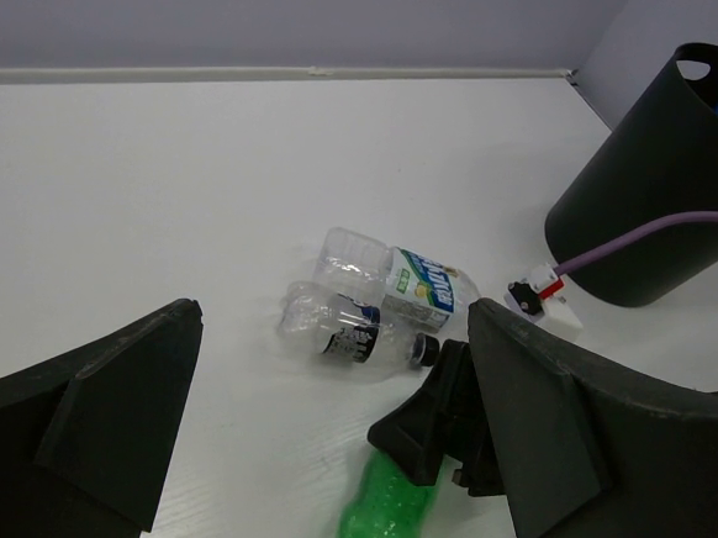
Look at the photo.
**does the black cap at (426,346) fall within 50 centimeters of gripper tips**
yes

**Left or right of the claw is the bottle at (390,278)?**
right

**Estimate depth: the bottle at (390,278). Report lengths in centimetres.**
45.7 centimeters

